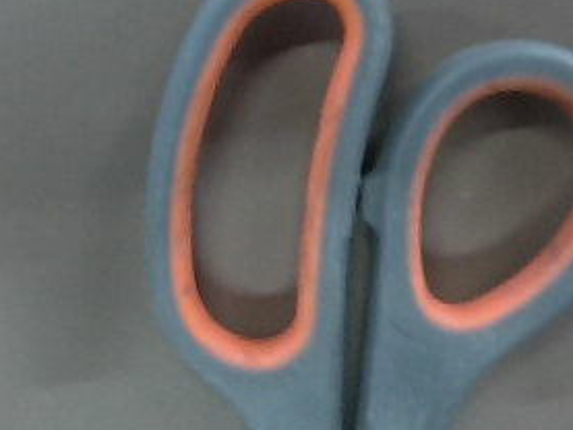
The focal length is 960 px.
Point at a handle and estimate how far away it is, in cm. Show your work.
Location: (282, 377)
Endpoints: (147, 246), (346, 267)
Size in pixels = √((346 − 147)² + (267 − 246)²) = 200 px
Physical size ≈ 3.4 cm
Distance = focal length × physical size ÷ size in pixels = 960 × 3.4 ÷ 200 = 16.3 cm
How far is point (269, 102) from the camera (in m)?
0.17
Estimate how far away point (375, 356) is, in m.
0.16
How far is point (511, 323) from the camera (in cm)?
15.9
